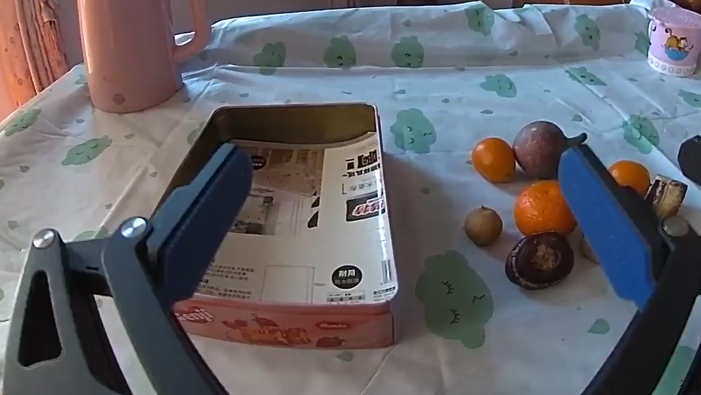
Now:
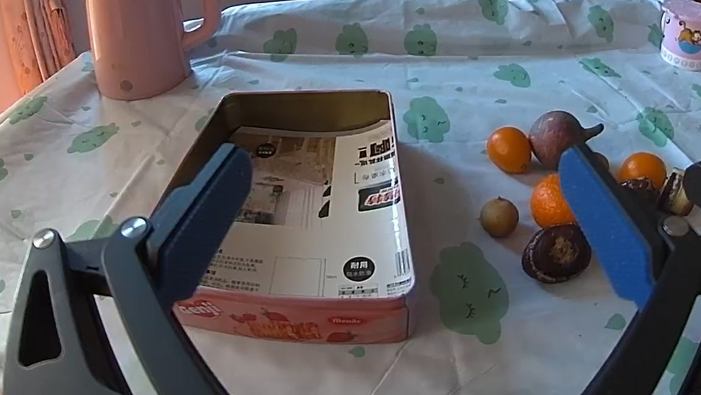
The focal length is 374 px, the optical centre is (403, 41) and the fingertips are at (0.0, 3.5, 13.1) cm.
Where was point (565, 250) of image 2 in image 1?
[547, 257]
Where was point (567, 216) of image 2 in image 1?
[549, 224]
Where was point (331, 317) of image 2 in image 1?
[319, 322]
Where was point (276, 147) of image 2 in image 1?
[266, 159]
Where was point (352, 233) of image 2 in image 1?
[339, 242]
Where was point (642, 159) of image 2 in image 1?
[626, 166]
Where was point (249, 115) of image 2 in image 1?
[239, 128]
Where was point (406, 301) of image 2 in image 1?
[390, 308]
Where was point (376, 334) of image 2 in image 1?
[363, 339]
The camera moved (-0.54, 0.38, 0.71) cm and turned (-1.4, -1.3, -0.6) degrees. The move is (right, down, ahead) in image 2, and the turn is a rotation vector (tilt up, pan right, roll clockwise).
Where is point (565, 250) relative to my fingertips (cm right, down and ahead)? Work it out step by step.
Match in image 1: (547, 257)
Lens distortion: too large to triangulate
Estimated depth ≈ 17.4 cm
Right of the camera ≈ 9.2 cm
Down from the camera ≈ 11.9 cm
Offset = (right, down, depth) - fingertips = (9.2, 11.9, 17.4) - (0.0, 3.5, 13.1) = (9.2, 8.4, 4.3) cm
Between the fingers? no
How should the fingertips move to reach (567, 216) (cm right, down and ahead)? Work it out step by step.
Match in image 1: (549, 224)
Lens distortion: too large to triangulate
Estimated depth ≈ 19.4 cm
Right of the camera ≈ 10.0 cm
Down from the camera ≈ 10.7 cm
Offset = (right, down, depth) - fingertips = (10.0, 10.7, 19.4) - (0.0, 3.5, 13.1) = (10.0, 7.2, 6.3) cm
Between the fingers? no
